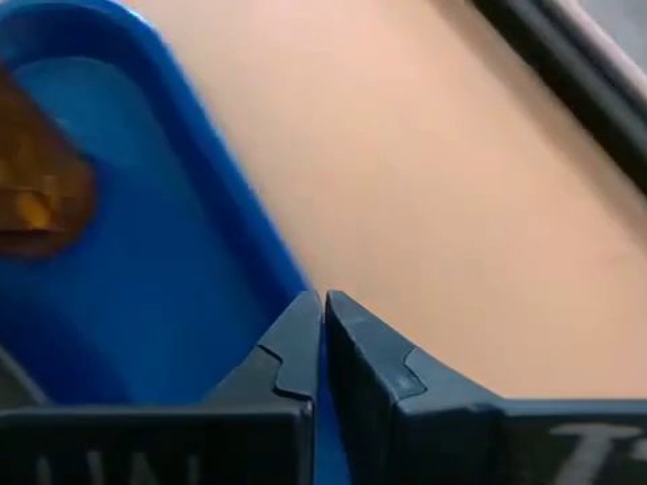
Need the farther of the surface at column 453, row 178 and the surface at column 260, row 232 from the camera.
surface at column 453, row 178

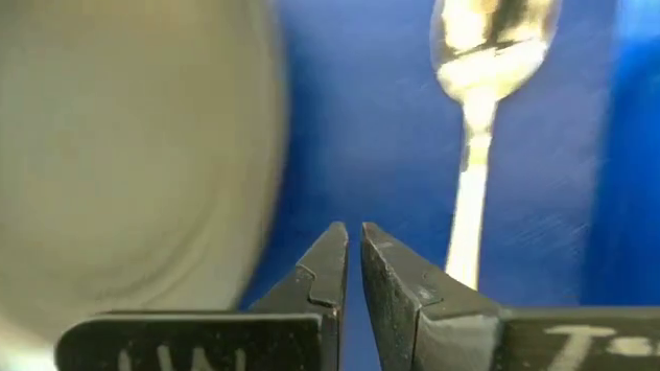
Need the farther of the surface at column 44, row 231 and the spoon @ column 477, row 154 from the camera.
surface at column 44, row 231

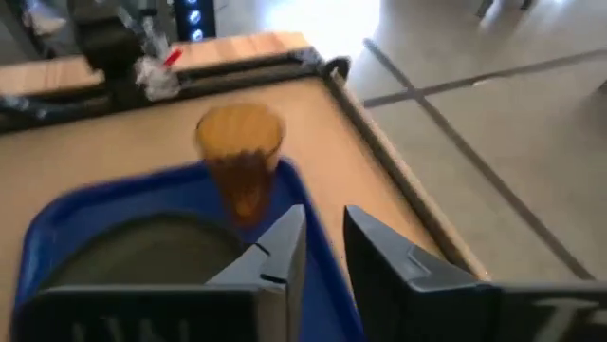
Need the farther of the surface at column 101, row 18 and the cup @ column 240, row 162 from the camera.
surface at column 101, row 18

